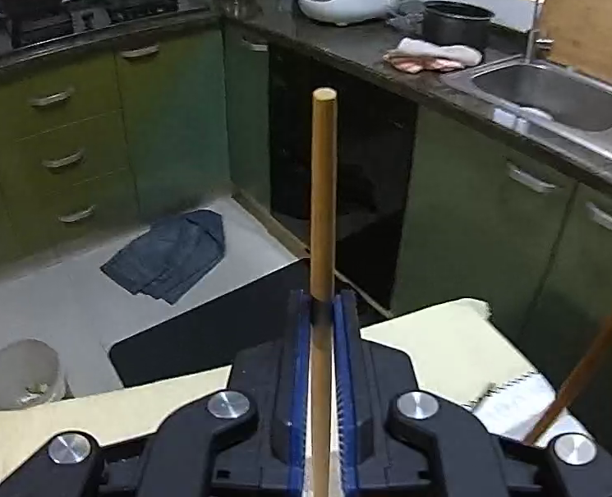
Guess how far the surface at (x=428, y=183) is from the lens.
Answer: It's about 115.0 centimetres away.
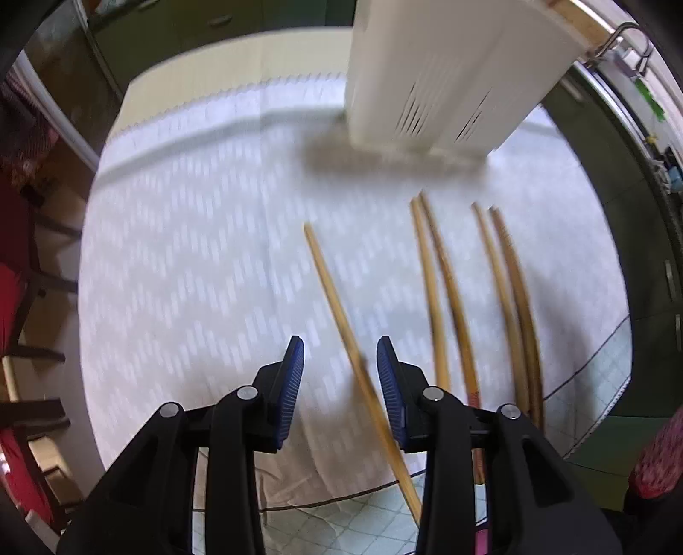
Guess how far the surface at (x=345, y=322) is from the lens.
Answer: It's about 15.4 centimetres away.
